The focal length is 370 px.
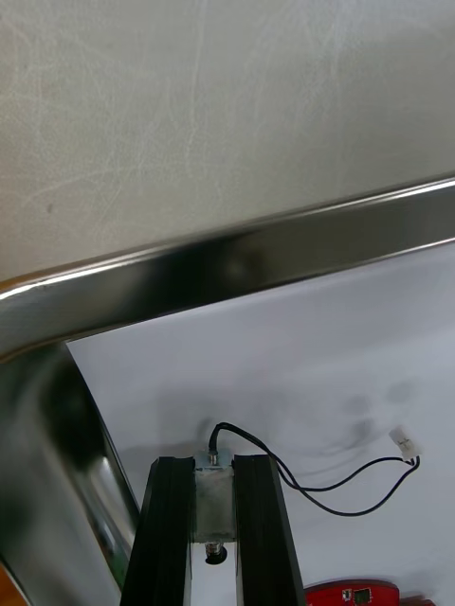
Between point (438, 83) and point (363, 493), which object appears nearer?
point (438, 83)

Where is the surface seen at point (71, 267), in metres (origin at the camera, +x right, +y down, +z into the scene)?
(-0.024, -0.004, 0.062)

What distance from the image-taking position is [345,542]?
0.13 meters

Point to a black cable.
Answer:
(407, 442)

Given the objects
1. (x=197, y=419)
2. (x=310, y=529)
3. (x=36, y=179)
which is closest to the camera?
(x=36, y=179)

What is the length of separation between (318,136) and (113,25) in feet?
0.16

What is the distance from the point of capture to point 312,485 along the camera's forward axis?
0.12 meters

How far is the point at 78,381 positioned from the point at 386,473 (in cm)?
10.2

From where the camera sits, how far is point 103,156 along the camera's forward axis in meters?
0.08

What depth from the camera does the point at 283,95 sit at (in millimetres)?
82

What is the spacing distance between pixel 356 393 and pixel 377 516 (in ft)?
0.18

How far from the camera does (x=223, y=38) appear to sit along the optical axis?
7.7 cm

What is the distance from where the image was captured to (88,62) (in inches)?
2.96

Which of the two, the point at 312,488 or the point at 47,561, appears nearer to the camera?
the point at 47,561

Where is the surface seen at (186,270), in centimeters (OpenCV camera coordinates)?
(-0.5, -0.4, 6.2)

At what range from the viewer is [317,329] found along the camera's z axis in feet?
0.33

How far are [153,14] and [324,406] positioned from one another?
0.11 m

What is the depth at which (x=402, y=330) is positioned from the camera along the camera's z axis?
4.10 inches
